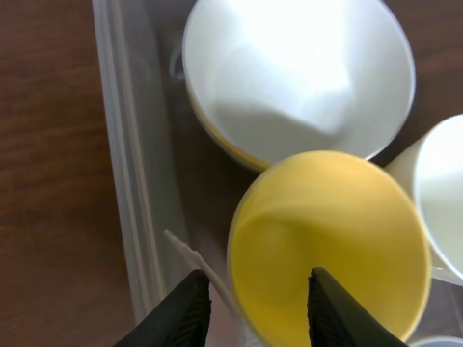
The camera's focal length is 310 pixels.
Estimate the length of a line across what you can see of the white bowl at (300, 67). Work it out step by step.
True span ≈ 11.5 cm
Edges: (187, 84), (414, 84)
Span in pixels = 414 - 187 = 227 px
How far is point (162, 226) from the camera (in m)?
0.193
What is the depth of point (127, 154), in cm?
19.9
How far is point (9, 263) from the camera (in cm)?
17.7
